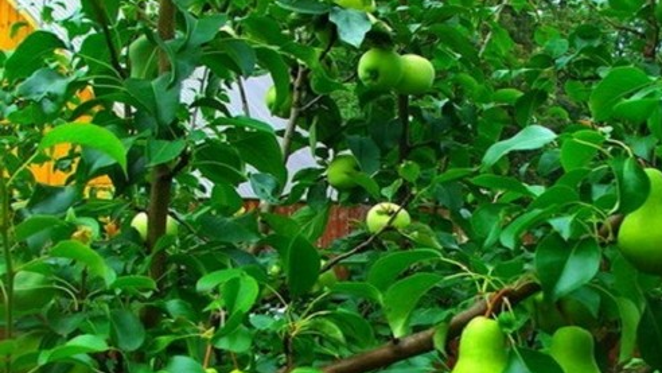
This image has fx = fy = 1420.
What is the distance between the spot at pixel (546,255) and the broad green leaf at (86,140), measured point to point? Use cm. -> 40.4 centimetres
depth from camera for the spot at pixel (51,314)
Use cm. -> 141.5 centimetres
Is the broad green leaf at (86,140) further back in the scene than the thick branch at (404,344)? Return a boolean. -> false
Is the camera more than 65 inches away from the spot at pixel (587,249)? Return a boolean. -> false
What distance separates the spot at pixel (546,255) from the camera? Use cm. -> 121.8 centimetres
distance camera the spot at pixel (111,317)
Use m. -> 1.403 metres
